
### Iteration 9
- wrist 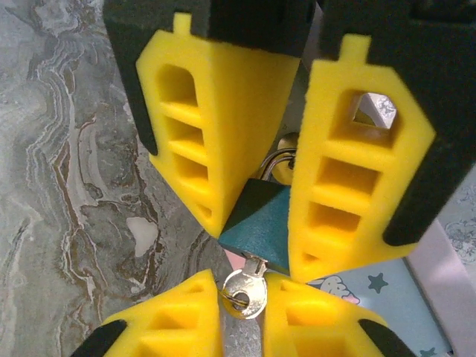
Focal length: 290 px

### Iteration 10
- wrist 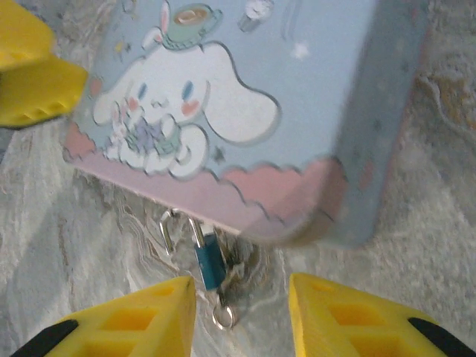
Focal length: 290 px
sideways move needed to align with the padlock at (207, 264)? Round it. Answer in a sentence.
To be in line with the padlock at (207, 264), the fingertips should slide 2 centimetres left.
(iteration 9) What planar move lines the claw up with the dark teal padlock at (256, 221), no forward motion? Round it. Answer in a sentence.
To face the dark teal padlock at (256, 221) head-on, the hand should translate 0 centimetres right and 2 centimetres up.
